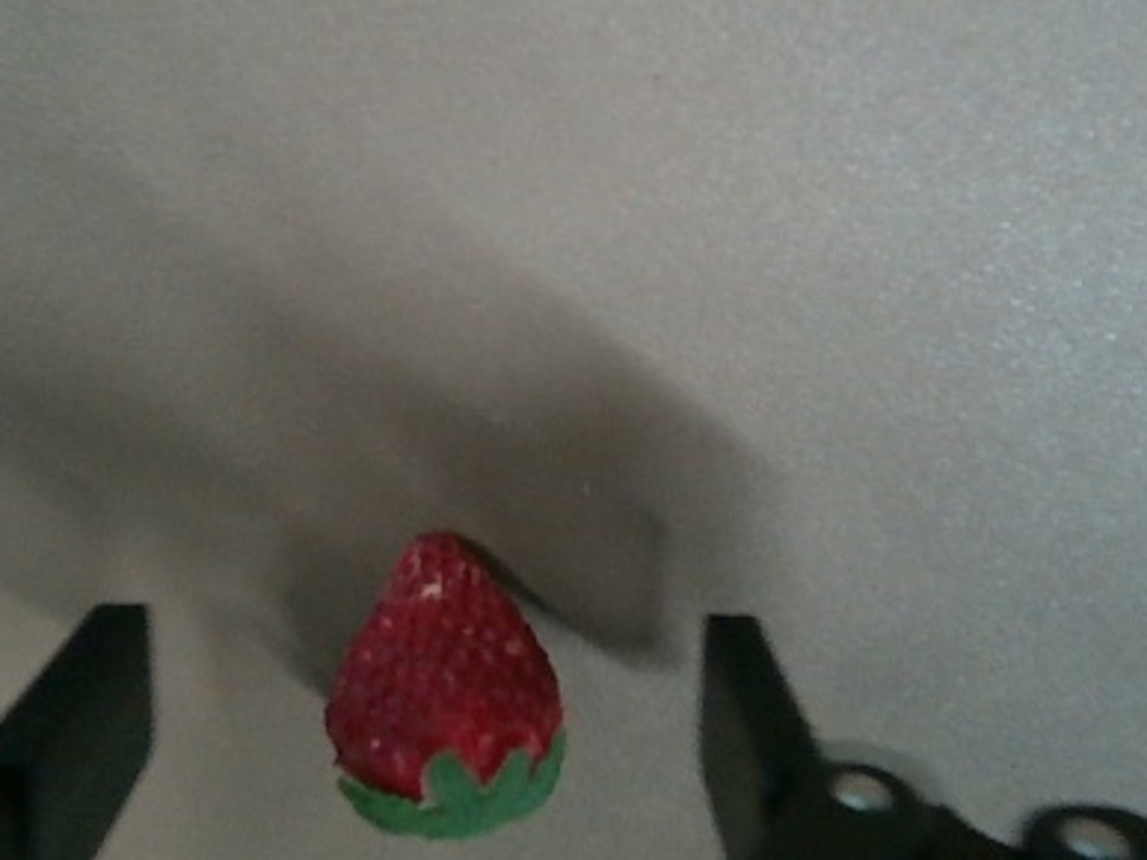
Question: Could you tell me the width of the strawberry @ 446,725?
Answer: 0.028 meters

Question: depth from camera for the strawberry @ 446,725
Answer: 0.133 meters

